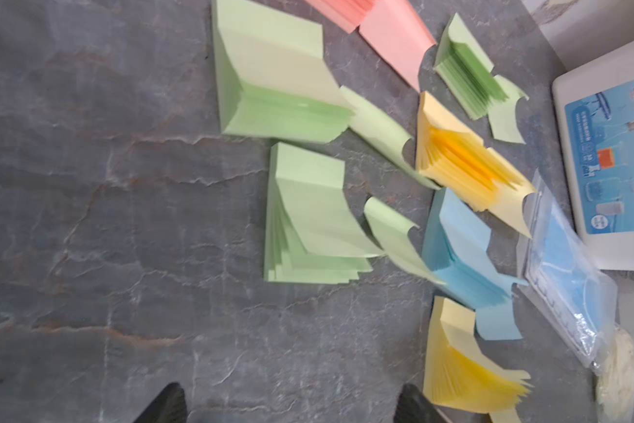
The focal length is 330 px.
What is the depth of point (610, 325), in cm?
42.7
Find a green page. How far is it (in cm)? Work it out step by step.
Pixel: (390, 225)
Edge pixels: (372, 197), (430, 281)
Apparent size = √((430 - 372)² + (281 - 197)²) = 102 px
Actual size ≈ 8.1 cm
Distance = focal length · actual size / apparent size = 330 · 8.1 / 102 = 26.2 cm
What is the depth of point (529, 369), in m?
0.35
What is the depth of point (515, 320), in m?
0.35
